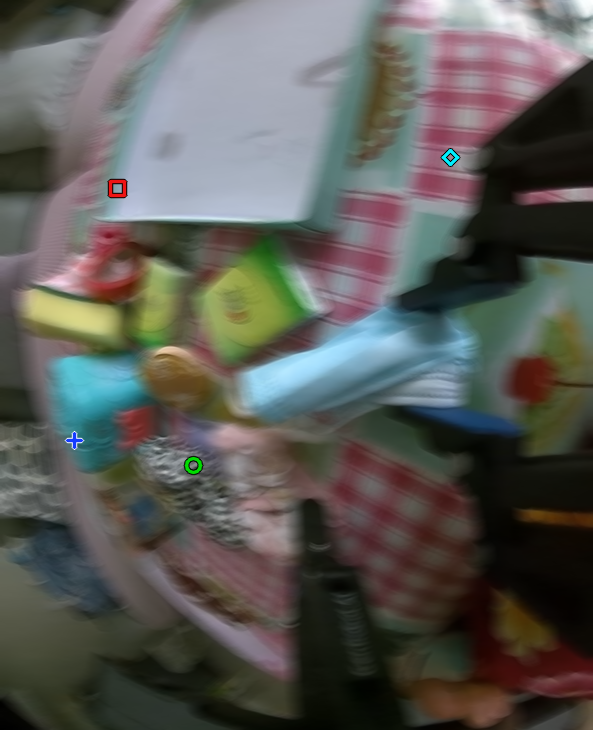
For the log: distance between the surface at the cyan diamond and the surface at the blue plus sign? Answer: Just about 29.3 cm.
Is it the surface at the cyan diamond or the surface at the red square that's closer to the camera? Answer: the surface at the cyan diamond
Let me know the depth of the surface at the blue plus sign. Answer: I'd estimate 18.6 cm.
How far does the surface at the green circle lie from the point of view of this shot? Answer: About 16.8 cm from the camera.
